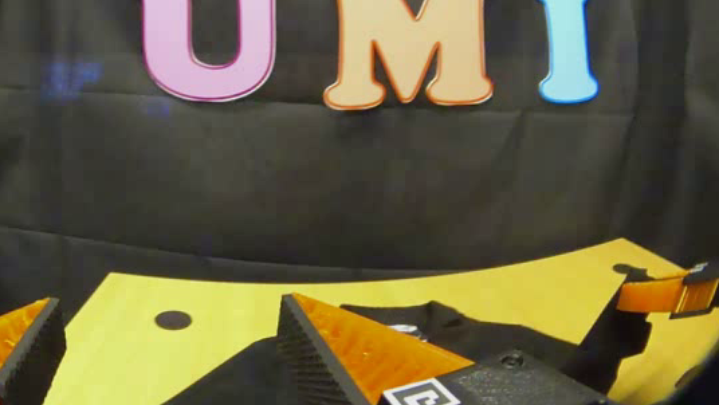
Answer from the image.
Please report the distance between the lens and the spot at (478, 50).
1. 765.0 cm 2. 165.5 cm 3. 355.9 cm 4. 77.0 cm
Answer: 4
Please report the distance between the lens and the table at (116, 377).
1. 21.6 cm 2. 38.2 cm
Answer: 2
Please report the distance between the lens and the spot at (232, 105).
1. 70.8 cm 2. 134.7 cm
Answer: 1
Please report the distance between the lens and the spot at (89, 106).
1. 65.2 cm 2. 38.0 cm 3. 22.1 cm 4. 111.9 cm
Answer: 1
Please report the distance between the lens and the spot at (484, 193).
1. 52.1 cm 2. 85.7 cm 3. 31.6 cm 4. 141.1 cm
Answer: 2
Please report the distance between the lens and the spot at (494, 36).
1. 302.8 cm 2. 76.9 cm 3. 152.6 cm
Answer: 2
